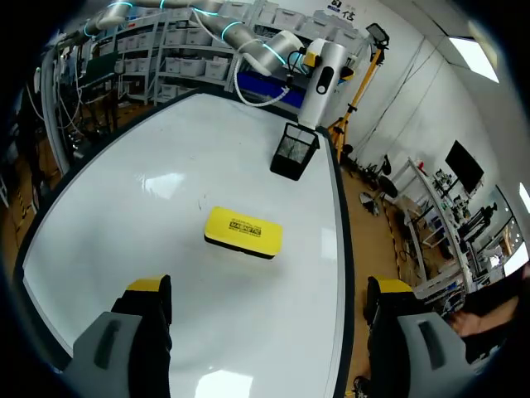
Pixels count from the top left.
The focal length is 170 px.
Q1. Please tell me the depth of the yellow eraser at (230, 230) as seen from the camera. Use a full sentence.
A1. From the viewpoint of this photo, the yellow eraser at (230, 230) is 23.5cm away.

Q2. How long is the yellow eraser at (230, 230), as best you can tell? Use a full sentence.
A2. In real life, the yellow eraser at (230, 230) is about 10.9cm long.

